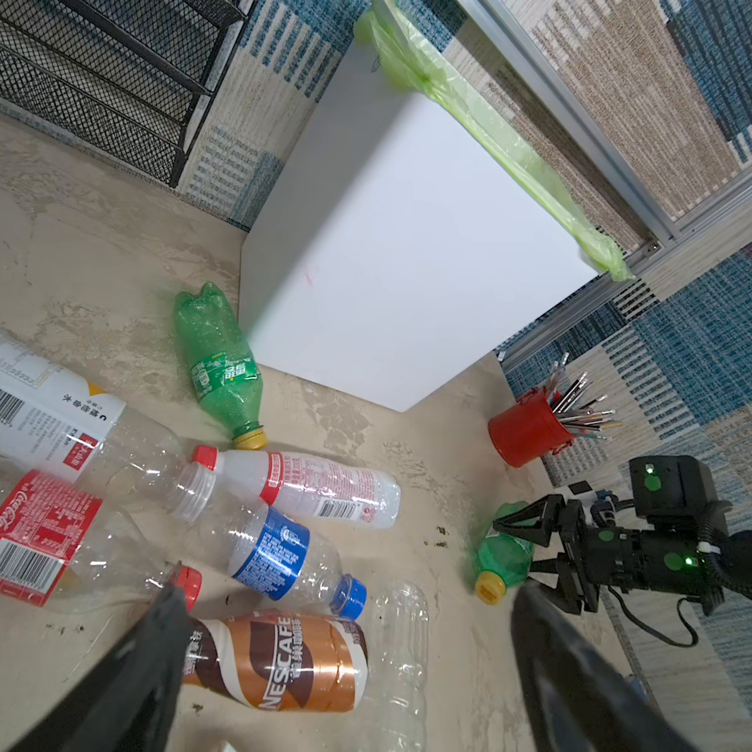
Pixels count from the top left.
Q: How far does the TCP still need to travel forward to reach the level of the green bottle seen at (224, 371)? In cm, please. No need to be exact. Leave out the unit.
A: 29
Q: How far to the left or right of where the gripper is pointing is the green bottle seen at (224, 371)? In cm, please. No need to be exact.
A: left by 11
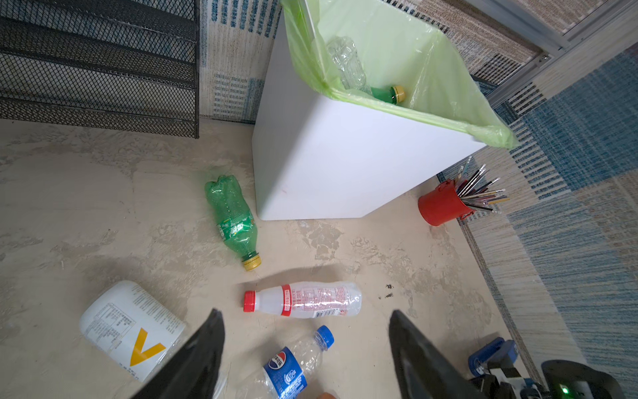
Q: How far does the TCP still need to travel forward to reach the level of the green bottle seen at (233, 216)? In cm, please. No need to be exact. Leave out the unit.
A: 26
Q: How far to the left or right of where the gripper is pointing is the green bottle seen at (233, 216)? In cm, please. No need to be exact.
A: left by 12
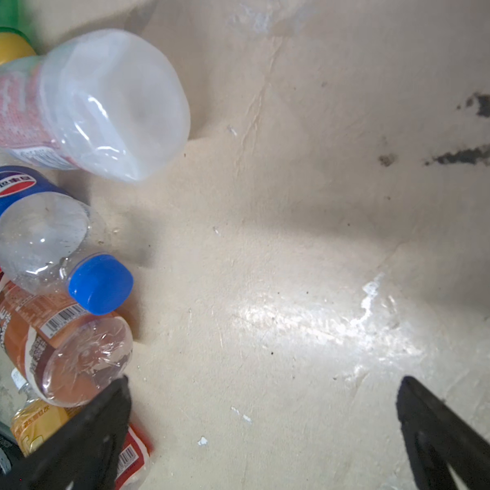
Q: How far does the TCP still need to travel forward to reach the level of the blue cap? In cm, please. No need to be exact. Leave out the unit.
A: 7
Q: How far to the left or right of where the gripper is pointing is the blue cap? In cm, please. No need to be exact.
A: left by 9
